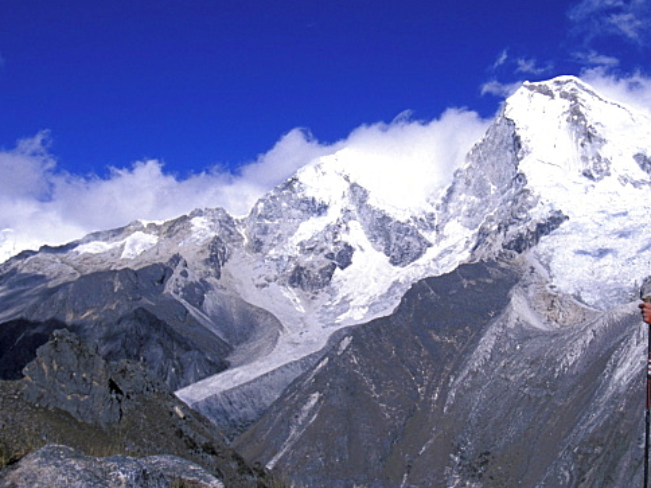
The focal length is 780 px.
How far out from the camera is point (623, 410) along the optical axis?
60.2 meters

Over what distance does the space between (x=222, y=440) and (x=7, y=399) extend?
10718 mm

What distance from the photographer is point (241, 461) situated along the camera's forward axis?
30.8m

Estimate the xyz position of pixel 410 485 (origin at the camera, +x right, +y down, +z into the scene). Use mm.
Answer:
(8514, 24181, 76555)

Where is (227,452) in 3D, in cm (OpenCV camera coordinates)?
(-376, 828, 3153)

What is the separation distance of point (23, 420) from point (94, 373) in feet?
30.2

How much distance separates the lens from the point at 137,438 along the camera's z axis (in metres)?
31.1

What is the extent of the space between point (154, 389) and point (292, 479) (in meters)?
44.2

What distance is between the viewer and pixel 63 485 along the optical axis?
6.46m

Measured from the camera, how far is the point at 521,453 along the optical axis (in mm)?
68220

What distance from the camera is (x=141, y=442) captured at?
100 feet

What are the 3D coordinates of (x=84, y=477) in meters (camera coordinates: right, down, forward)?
(-1.89, 1.88, 6.52)

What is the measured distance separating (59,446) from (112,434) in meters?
23.4

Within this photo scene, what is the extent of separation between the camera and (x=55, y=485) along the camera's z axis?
649cm

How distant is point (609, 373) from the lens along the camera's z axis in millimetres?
67609

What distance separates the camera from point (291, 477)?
78.6 m
